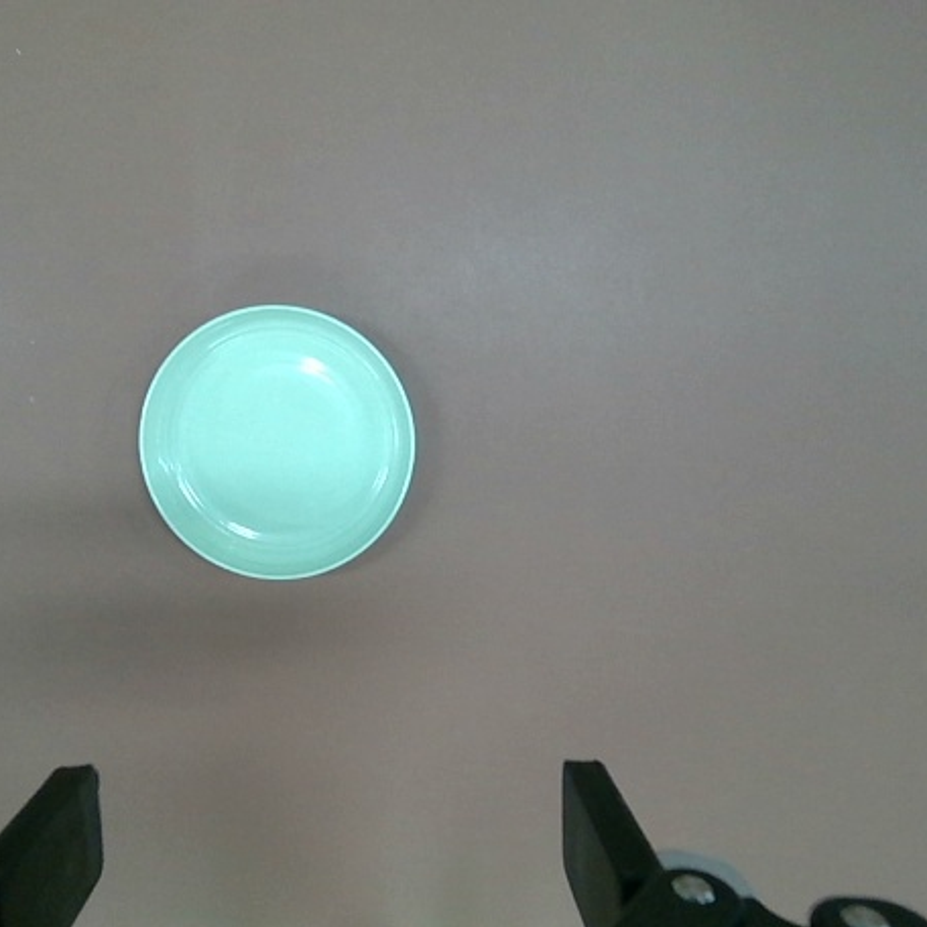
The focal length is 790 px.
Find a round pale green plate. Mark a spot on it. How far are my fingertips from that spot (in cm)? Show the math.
Where the fingertips would meet: at (331, 777), depth ≈ 16.4 cm
Round pale green plate: at (277, 427), depth ≈ 58.5 cm
Forward = object depth − fingertip depth = 58.5 − 16.4 = 42.1 cm
Right of the fingertips ≈ -6.7 cm
Down from the fingertips ≈ -10.7 cm
Straight-line distance = √(forward² + right² + down²) = √(42.1² + (-6.7)² + (-10.7)²) = 44.0 cm
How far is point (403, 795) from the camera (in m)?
0.632
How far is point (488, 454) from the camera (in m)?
0.592
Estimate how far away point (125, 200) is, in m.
0.564
